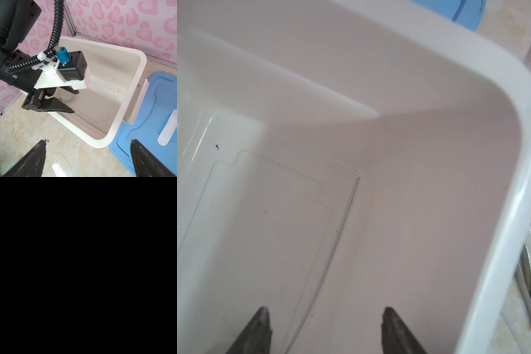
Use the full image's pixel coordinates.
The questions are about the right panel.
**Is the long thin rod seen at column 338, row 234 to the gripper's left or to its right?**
right

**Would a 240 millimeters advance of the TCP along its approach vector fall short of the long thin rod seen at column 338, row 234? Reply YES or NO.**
NO

